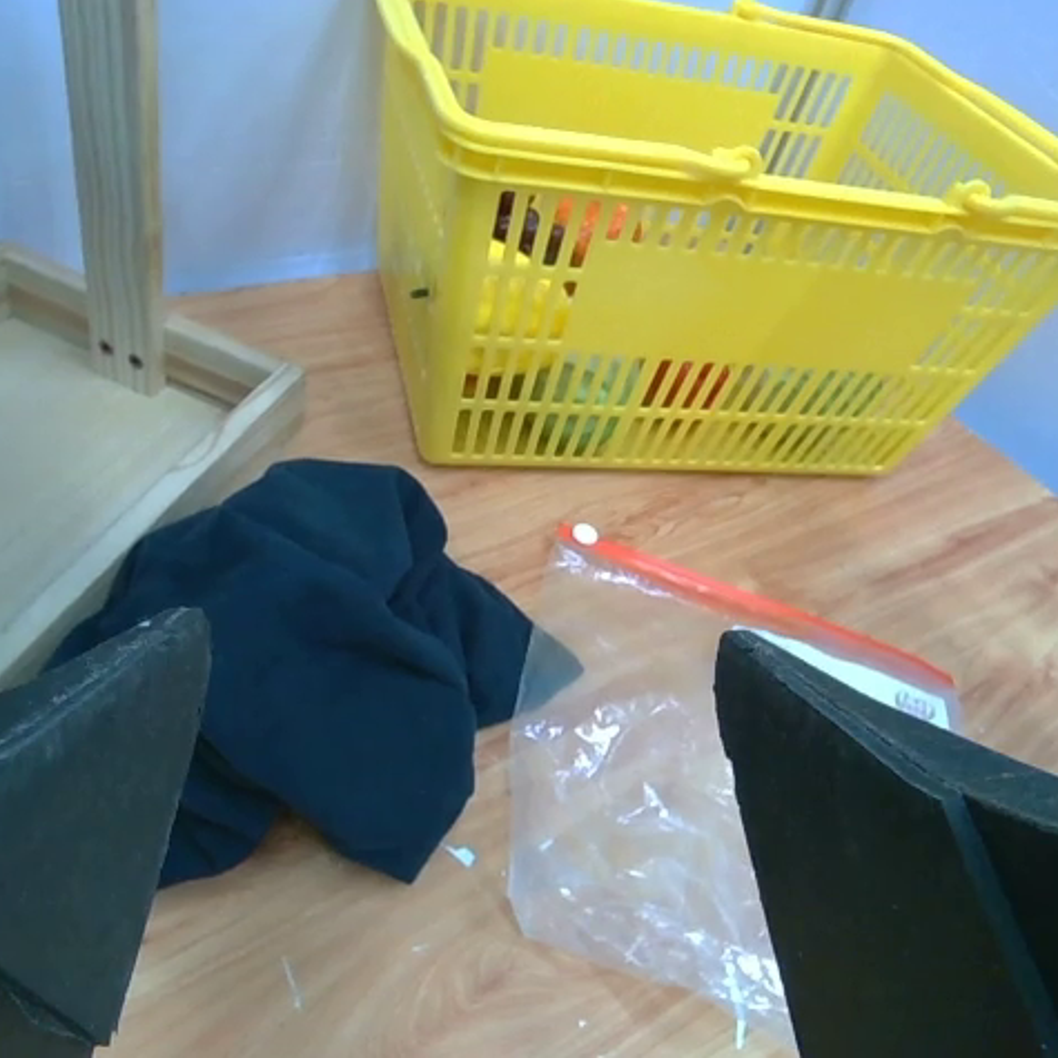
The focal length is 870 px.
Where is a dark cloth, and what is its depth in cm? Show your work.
Pixel: (366, 655)
Edges: (213, 511), (415, 877)
Size in pixels = √((415 - 213)² + (877 - 511)²) = 418 px
Real size ≈ 17.9 cm
Depth = focal length · real size / size in pixels = 870 · 17.9 / 418 = 37.3 cm
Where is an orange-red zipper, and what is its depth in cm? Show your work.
Pixel: (756, 611)
Edges: (559, 539), (955, 684)
Size in pixels = √((955 - 559)² + (684 - 539)²) = 422 px
Real size ≈ 26.8 cm
Depth = focal length · real size / size in pixels = 870 · 26.8 / 422 = 55.3 cm
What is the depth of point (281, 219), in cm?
70.5
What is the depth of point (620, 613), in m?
0.53
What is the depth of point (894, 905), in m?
0.09
